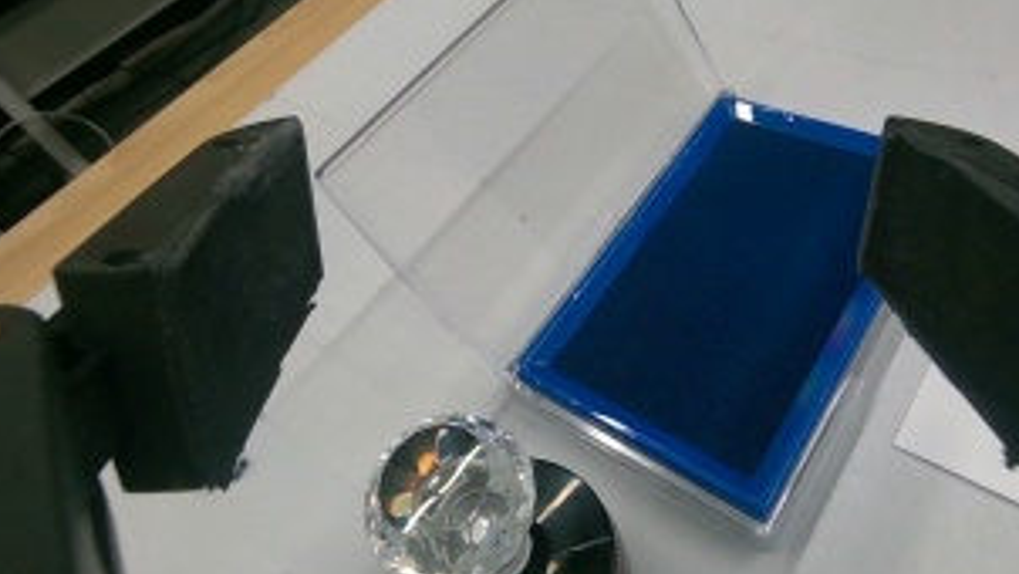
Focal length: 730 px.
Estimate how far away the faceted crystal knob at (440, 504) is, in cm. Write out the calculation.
True span ≈ 3.3 cm
Edges: (366, 504), (531, 504)
Span in pixels = 531 - 366 = 165 px
Distance from the camera = focal length × true span / span in pixels = 730 × 3.3 / 165 = 14.6 cm
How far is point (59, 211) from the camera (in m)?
0.40
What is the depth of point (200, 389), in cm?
7.3
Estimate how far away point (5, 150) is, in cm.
145.4
